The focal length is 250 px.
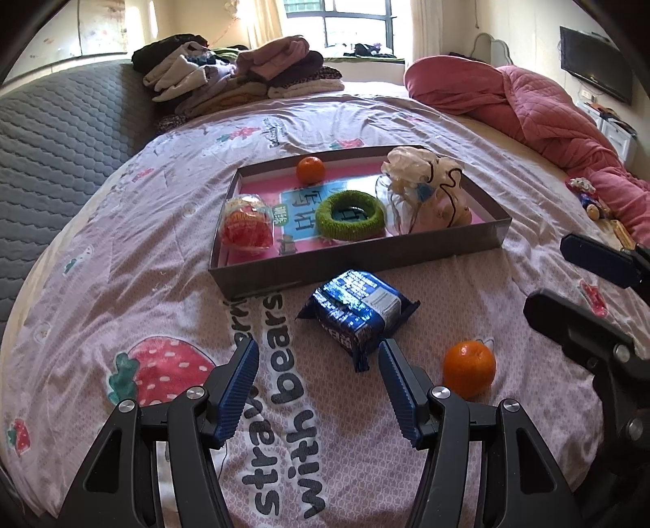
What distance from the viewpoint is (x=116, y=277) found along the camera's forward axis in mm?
236

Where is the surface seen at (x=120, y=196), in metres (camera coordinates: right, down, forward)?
(-0.452, -0.184, 0.407)

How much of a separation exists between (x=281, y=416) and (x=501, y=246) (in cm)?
27.6

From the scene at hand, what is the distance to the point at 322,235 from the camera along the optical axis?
0.825ft

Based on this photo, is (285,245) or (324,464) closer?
(324,464)

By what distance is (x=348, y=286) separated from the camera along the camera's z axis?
17.5cm

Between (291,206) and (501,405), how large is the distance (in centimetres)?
28.9

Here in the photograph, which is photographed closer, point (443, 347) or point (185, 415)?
point (185, 415)

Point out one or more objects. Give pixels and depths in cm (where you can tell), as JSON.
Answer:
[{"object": "tied plastic bag", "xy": [427, 187], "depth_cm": 20.0}, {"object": "blue snack pack", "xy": [358, 311], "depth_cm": 15.6}, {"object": "shallow brown box", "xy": [443, 249], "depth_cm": 21.3}, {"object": "loose orange", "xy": [469, 368], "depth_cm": 12.7}, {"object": "green knitted ring", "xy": [350, 214]}, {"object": "red quilt", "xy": [528, 106]}]

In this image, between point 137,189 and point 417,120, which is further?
point 417,120

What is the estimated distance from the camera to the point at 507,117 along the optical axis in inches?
20.02

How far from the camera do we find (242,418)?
14.1 cm

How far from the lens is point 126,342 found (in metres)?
0.175

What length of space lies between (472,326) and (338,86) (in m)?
1.297

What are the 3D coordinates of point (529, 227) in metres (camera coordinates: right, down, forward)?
(0.275, -0.067, 0.240)

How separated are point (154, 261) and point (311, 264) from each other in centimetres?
19.5

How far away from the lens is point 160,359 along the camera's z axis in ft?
0.539

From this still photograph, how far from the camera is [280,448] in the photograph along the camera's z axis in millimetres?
128
